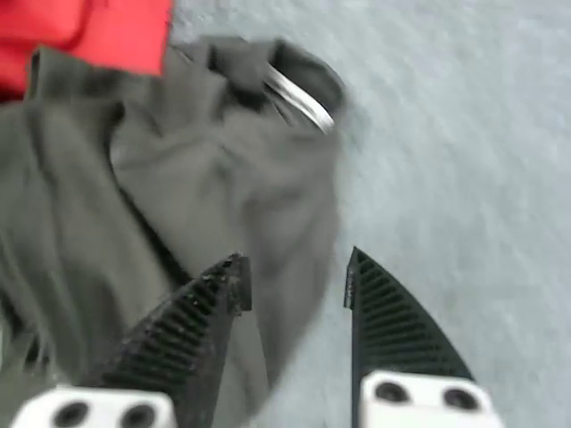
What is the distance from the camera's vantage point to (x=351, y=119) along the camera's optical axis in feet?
0.752

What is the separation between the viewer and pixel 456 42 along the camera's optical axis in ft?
0.742

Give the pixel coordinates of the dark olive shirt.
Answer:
(170,197)

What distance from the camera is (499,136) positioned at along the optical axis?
23.6 centimetres

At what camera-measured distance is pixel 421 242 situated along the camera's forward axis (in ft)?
0.781

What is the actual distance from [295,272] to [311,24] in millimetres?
138

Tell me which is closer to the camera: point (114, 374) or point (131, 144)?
point (114, 374)

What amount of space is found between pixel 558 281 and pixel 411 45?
0.169 m

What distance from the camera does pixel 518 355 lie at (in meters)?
0.255

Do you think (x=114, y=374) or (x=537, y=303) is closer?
(x=114, y=374)

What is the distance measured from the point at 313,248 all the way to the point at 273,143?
0.066 meters

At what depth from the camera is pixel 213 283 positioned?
11.6 centimetres

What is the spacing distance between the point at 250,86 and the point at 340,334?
15.7cm

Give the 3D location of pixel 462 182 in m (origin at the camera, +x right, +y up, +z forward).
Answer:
(0.106, 0.015, 0.237)

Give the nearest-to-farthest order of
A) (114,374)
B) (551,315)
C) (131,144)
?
(114,374), (131,144), (551,315)

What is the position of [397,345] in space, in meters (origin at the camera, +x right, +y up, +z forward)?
(0.027, -0.031, 0.093)

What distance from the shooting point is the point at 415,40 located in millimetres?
224

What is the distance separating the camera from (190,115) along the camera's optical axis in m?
0.222
